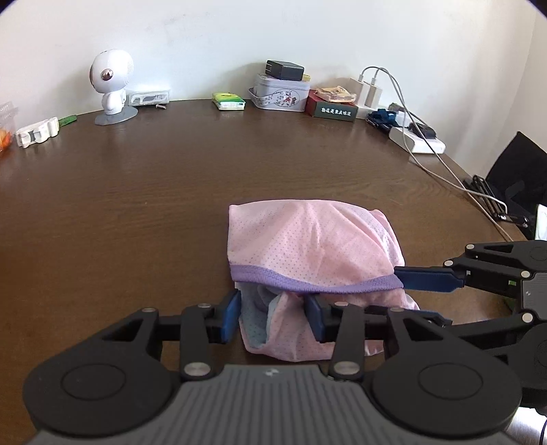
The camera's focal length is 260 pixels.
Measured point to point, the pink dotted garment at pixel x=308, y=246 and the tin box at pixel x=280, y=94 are 39.7 cm apart.
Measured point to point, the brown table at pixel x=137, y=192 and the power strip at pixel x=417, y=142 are 47.9 cm apart.
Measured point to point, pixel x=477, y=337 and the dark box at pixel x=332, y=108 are 47.6 cm apart.
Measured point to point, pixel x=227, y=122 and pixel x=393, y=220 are 28.8 cm apart.
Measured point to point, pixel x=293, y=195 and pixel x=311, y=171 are 5.9 cm apart.
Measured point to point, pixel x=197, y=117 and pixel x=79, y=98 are 28.0 cm apart.
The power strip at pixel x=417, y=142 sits 42.0 cm from the camera.
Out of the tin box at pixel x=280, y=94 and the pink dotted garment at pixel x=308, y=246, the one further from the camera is the tin box.
